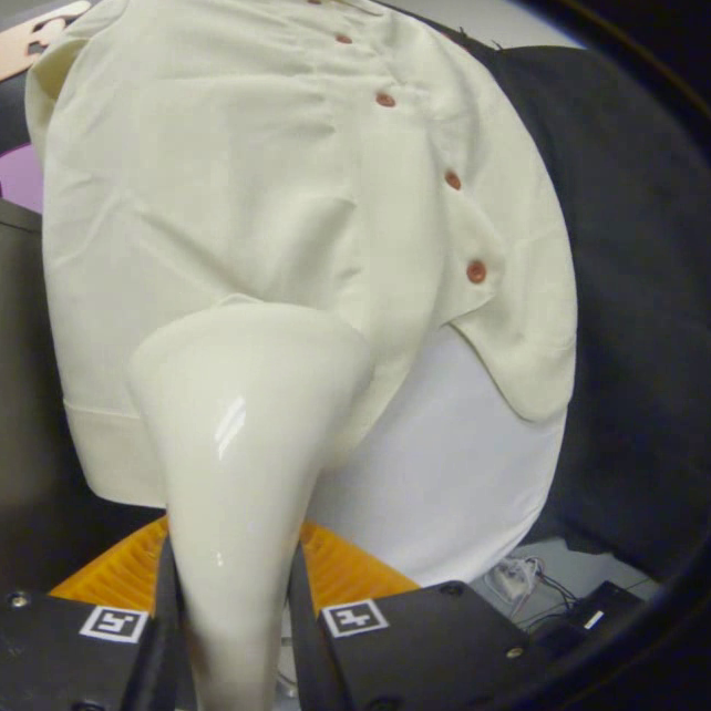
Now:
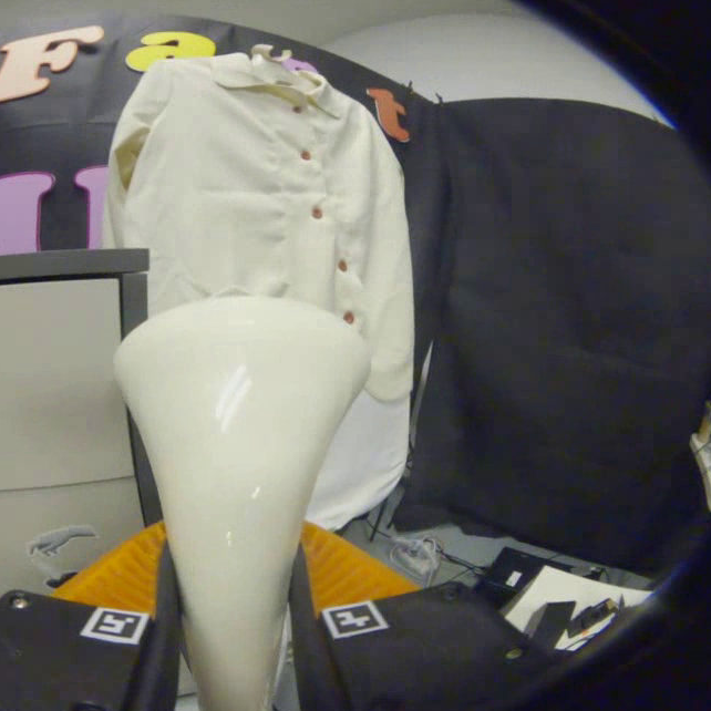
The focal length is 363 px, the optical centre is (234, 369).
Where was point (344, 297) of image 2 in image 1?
[466, 232]
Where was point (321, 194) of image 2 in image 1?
[386, 78]
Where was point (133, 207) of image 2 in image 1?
[56, 123]
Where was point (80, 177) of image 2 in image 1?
hidden
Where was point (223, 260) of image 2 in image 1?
[211, 172]
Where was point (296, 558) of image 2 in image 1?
on the gripper
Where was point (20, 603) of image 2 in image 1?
on the gripper
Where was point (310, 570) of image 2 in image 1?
on the gripper
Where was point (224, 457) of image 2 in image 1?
moved
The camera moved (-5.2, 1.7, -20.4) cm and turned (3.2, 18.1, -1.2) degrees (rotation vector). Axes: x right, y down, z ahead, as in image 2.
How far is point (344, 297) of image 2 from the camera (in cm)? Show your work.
In image 1: (466, 232)
Lens distortion: too large to triangulate
Estimated depth ≈ 44.1 cm
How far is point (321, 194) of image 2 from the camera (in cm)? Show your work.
In image 1: (386, 78)
Lens distortion: too large to triangulate
Estimated depth ≈ 40.5 cm
